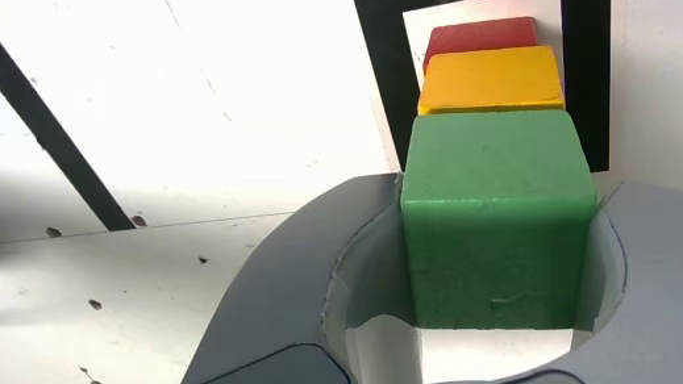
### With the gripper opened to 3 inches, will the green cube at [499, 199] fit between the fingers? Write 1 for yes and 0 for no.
1

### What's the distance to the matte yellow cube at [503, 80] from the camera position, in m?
roughly 0.149 metres

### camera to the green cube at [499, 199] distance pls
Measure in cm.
roughly 9.8 centimetres

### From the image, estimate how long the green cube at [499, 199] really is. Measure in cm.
roughly 5.0 centimetres

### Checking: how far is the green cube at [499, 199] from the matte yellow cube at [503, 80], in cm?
roughly 6.4 centimetres

